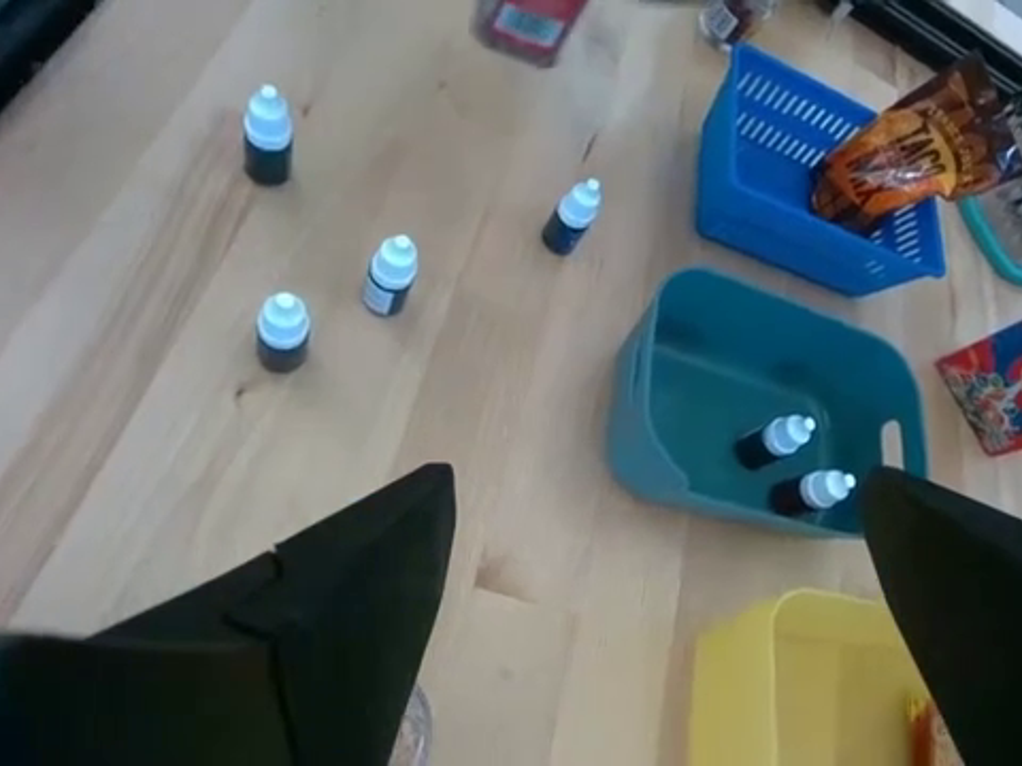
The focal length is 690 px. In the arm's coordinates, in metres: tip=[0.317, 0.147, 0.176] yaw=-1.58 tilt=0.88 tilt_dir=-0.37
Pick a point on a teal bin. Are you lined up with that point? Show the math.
Teal bin: at (735, 358)
Going straight down, the gripper lands at: (429, 621)
Gap right in the picture ≈ 0.146 m
Gap up in the picture ≈ 0.140 m
Picture right, in the arm's axes = (cos(yaw), sin(yaw)) = (cos(-1.58), sin(-1.58)) = (-0.009, -1.000)
Picture up, in the arm's axes = (-sin(yaw), cos(yaw)) = (1.000, -0.009)
Move = gap right × picture right + gap up × picture up = 0.146 × (-0.009, -1.000) + 0.140 × (1.000, -0.009) = (0.139, -0.147) m
New position = tip + move = (0.317, 0.147) + (0.139, -0.147) = (0.456, 0.000) m
Length of the move = √(0.139² + (-0.147)²) = 0.202 m
Lined up (within 0.02 m)? 0.202 ≥ 0.02, so no
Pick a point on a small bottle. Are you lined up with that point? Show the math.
Small bottle: at (771, 443)
Going straight down, the gripper lands at: (429, 621)
Gap right in the picture ≈ 0.150 m
Gap up in the picture ≈ 0.087 m
Picture right, in the arm's axes = (cos(yaw), sin(yaw)) = (cos(-1.58), sin(-1.58)) = (-0.009, -1.000)
Picture up, in the arm's axes = (-sin(yaw), cos(yaw)) = (1.000, -0.009)
Move = gap right × picture right + gap up × picture up = 0.150 × (-0.009, -1.000) + 0.087 × (1.000, -0.009) = (0.086, -0.151) m
New position = tip + move = (0.317, 0.147) + (0.086, -0.151) = (0.403, -0.004) m
Length of the move = √(0.086² + (-0.151)²) = 0.174 m
Lined up (within 0.02 m)? 0.174 ≥ 0.02, so no
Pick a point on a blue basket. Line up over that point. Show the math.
Blue basket: at (782, 118)
Going straight down, the gripper lands at: (429, 621)
Gap right in the picture ≈ 0.184 m
Gap up in the picture ≈ 0.314 m
Picture right, in the arm's axes = (cos(yaw), sin(yaw)) = (cos(-1.58), sin(-1.58)) = (-0.009, -1.000)
Picture up, in the arm's axes = (-sin(yaw), cos(yaw)) = (1.000, -0.009)
Move = gap right × picture right + gap up × picture up = 0.184 × (-0.009, -1.000) + 0.314 × (1.000, -0.009) = (0.312, -0.187) m
New position = tip + move = (0.317, 0.147) + (0.312, -0.187) = (0.629, -0.040) m
Length of the move = √(0.312² + (-0.187)²) = 0.364 m
Already lined up (within 0.02 m)? 0.364 ≥ 0.02, so no
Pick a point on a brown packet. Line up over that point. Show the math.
Brown packet: at (933, 147)
Going straight down, the gripper lands at: (429, 621)
Gap right in the picture ≈ 0.249 m
Gap up in the picture ≈ 0.267 m
Picture right, in the arm's axes = (cos(yaw), sin(yaw)) = (cos(-1.58), sin(-1.58)) = (-0.009, -1.000)
Picture up, in the arm's axes = (-sin(yaw), cos(yaw)) = (1.000, -0.009)
Move = gap right × picture right + gap up × picture up = 0.249 × (-0.009, -1.000) + 0.267 × (1.000, -0.009) = (0.265, -0.251) m
New position = tip + move = (0.317, 0.147) + (0.265, -0.251) = (0.582, -0.104) m
Length of the move = √(0.265² + (-0.251)²) = 0.365 m
Already lined up (within 0.02 m)? 0.365 ≥ 0.02, so no
